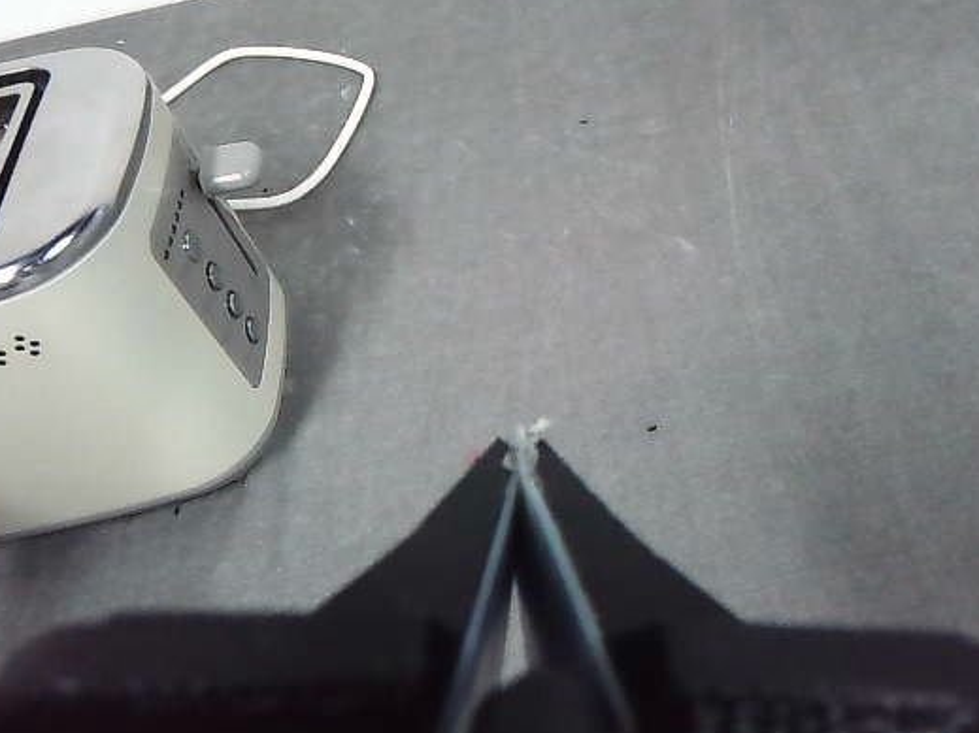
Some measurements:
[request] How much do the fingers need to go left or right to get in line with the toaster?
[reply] 17.7cm to the left
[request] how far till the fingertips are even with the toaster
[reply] about 18.5cm
